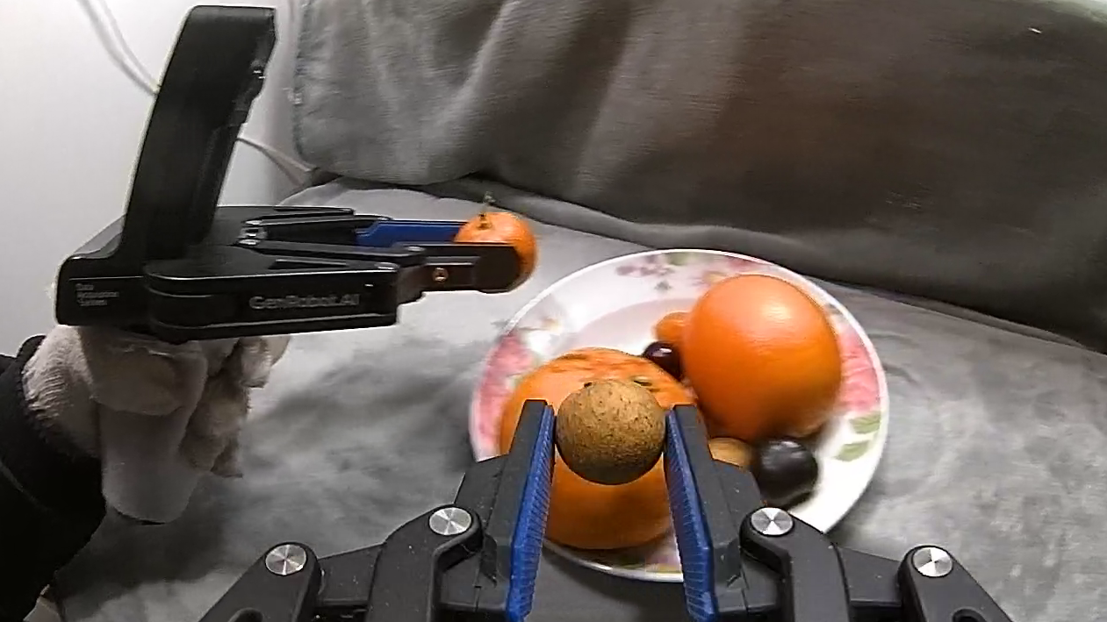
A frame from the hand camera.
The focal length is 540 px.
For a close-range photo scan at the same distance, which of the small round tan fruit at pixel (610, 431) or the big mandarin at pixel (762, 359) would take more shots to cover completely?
the big mandarin
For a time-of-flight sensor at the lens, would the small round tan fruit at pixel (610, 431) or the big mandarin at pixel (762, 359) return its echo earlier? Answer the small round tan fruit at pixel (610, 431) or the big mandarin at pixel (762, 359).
the small round tan fruit
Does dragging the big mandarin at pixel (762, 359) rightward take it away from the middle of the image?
yes
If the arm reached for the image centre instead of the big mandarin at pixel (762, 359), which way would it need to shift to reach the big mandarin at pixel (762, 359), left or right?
right
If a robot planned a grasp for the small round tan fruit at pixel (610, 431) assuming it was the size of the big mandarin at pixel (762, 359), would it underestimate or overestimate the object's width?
overestimate
